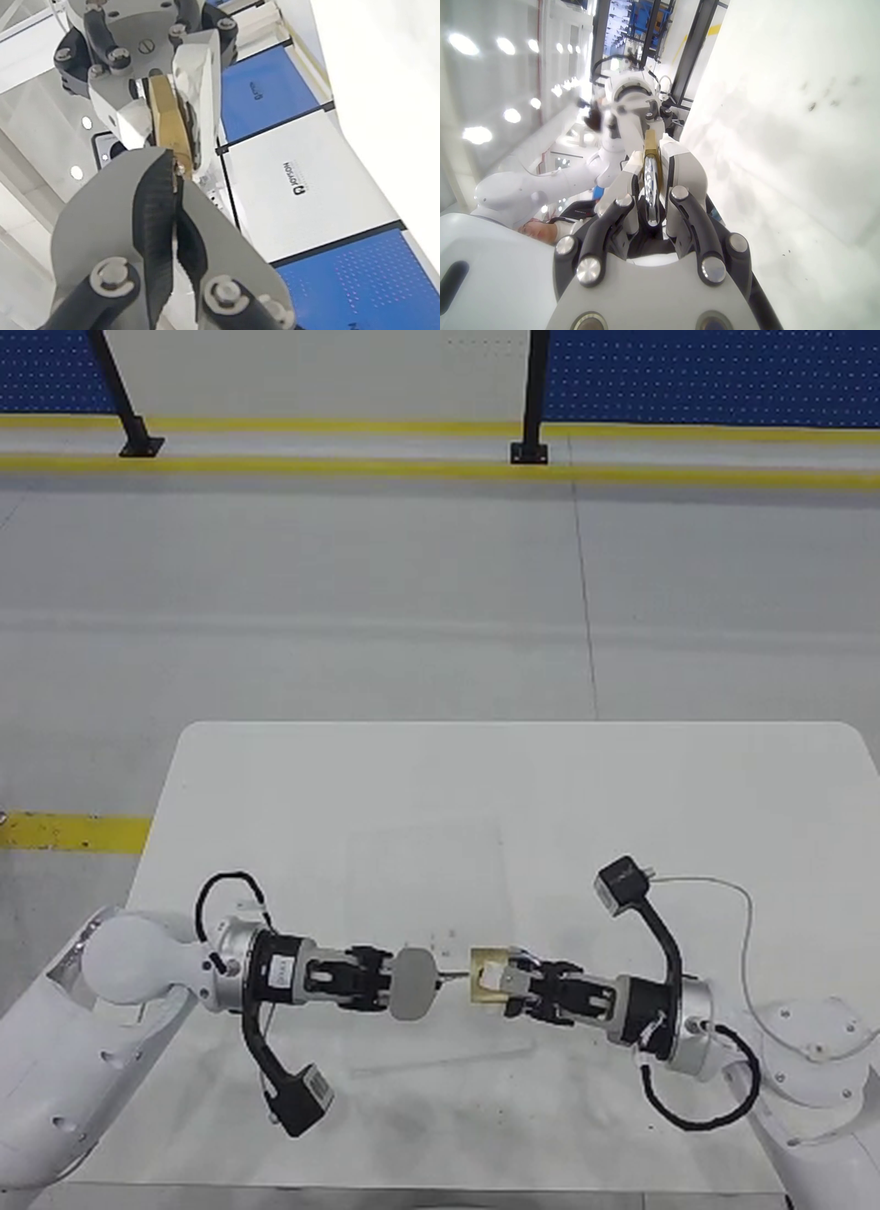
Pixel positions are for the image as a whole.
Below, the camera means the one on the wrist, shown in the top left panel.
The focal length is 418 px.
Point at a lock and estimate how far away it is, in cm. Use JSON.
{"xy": [163, 118], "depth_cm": 15.3}
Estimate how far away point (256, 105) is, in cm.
395.1
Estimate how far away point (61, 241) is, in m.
0.10
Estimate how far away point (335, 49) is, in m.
0.63
